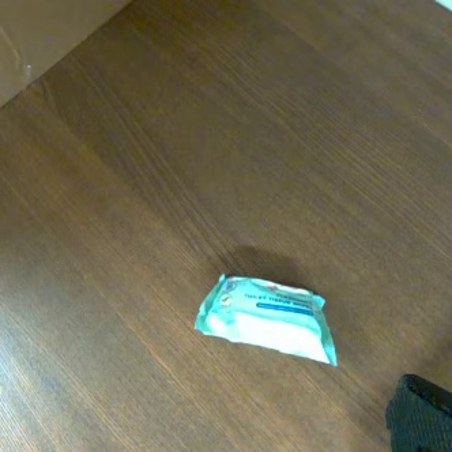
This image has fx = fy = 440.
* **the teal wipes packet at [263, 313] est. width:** 5.7 cm
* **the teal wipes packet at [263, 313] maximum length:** 11.2 cm
